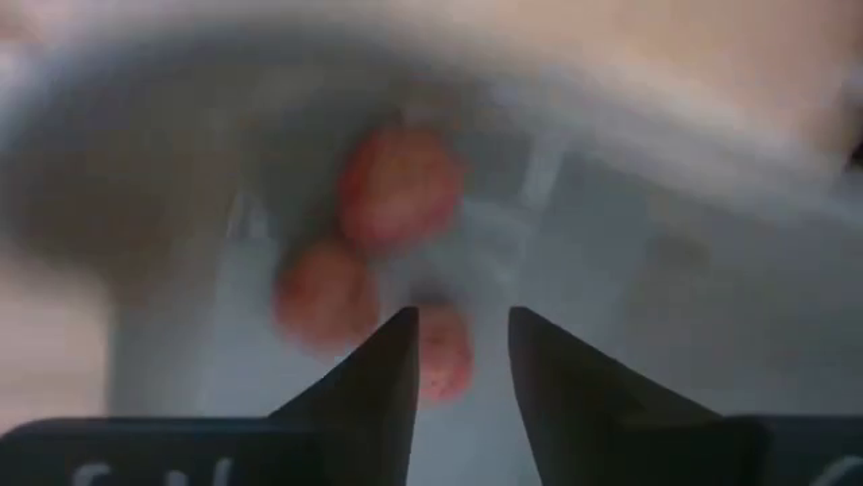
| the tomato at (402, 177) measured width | 3.2 centimetres |
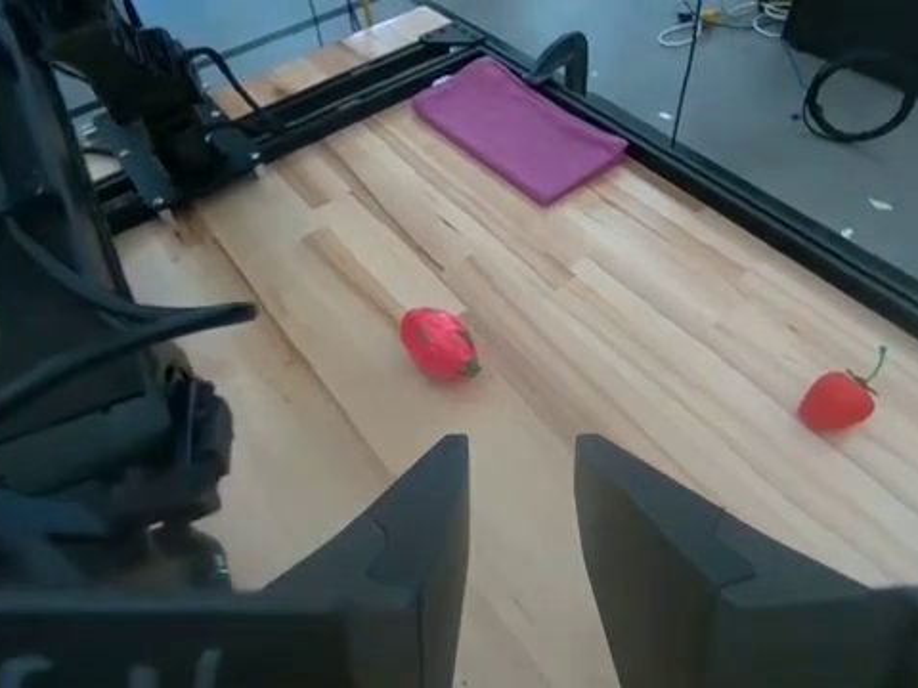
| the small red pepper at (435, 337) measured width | 4.7 centimetres |
